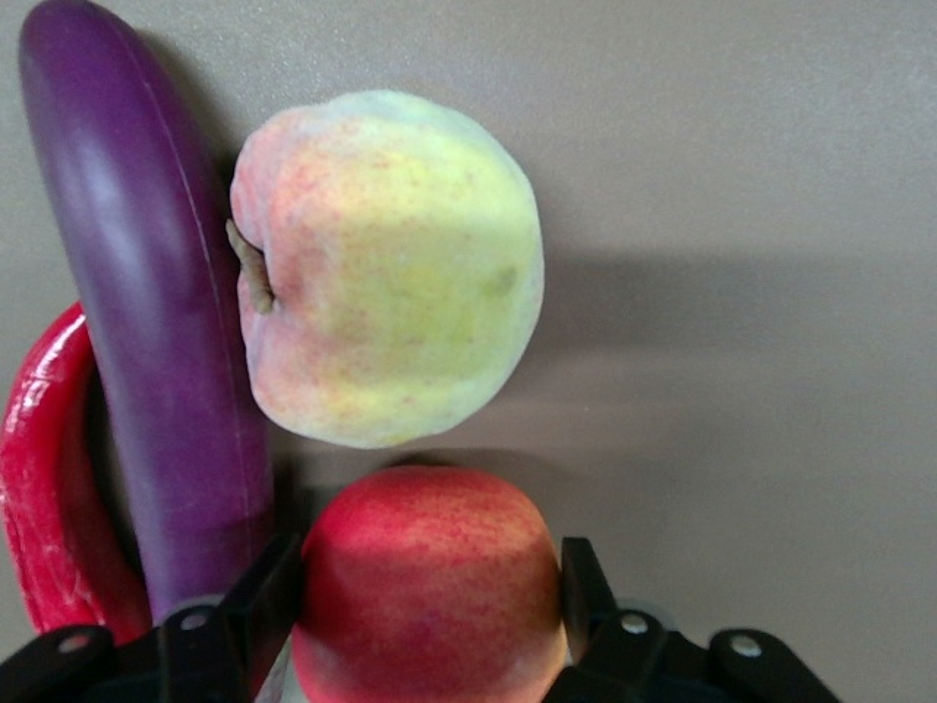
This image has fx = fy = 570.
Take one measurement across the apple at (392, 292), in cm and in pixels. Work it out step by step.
True span ≈ 7.1 cm
Opposite edges: (366, 91), (412, 438)
Apparent span = √((412 - 366)² + (438 - 91)²) = 350 px
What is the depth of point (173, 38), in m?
0.154
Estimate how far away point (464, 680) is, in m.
0.127
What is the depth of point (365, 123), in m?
0.104
